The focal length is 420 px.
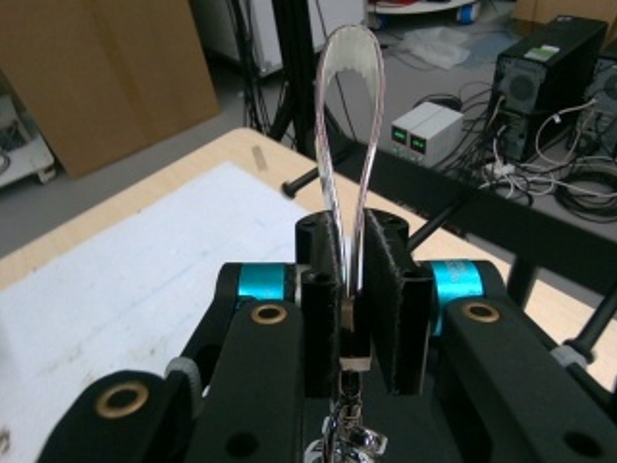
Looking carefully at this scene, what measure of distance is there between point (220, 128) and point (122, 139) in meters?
0.415

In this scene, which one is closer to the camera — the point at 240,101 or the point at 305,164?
the point at 305,164

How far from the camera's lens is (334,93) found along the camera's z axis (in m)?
2.002

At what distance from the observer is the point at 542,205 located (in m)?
1.297

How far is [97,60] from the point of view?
60.89 inches

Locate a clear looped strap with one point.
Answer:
(349, 116)

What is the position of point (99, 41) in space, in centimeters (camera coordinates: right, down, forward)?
(-76.6, -69.6, 151.6)

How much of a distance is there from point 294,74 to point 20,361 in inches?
44.82

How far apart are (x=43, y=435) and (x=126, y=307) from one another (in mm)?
121

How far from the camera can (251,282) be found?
85mm

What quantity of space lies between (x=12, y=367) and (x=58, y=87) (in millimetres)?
1467

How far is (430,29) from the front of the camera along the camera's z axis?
2394 millimetres

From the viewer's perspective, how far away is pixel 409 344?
0.252ft

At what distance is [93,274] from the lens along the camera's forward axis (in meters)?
0.439

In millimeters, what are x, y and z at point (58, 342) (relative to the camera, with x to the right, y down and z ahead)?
(-231, 102, 382)

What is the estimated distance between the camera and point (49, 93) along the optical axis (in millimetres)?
1505

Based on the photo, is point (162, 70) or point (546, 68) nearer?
point (546, 68)
